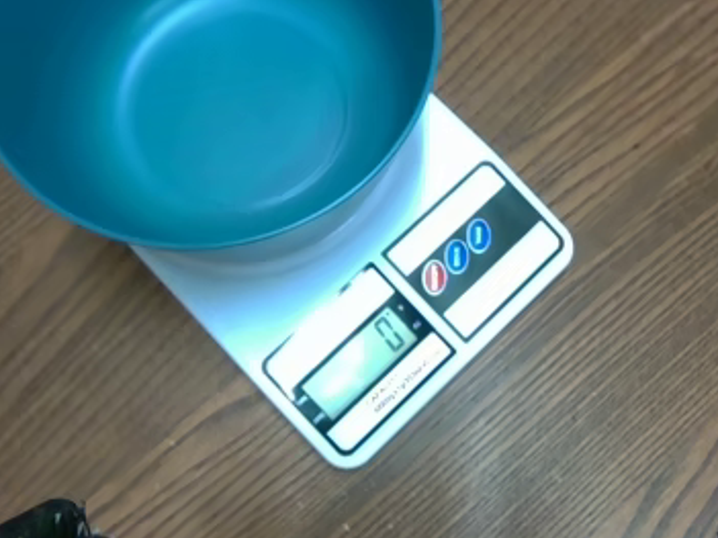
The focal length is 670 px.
Between the spot at column 594, row 9 and the spot at column 205, row 150, the object deeper in the scene is the spot at column 594, row 9.
The camera is separated from the spot at column 489, row 230 by 30.6 cm.
The estimated depth of the spot at column 183, row 381 from the camera is 31.4 cm.
